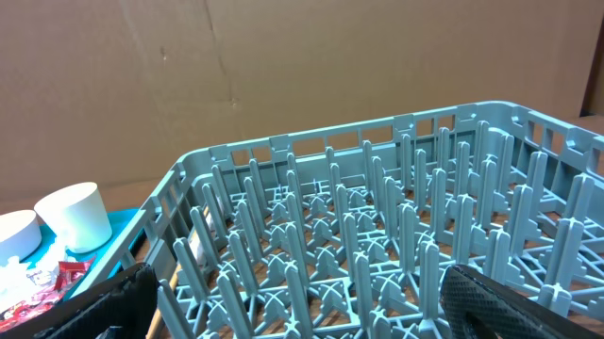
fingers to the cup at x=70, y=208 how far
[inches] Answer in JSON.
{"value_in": 16.0}
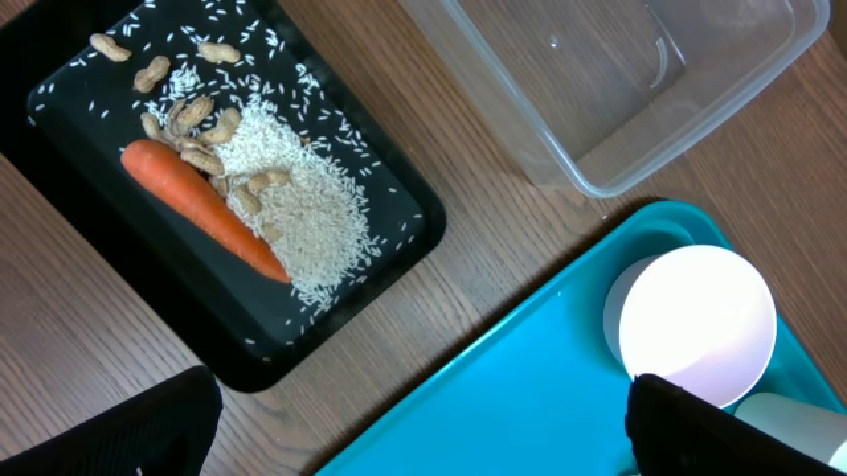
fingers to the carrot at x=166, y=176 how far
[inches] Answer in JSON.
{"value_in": 10.3}
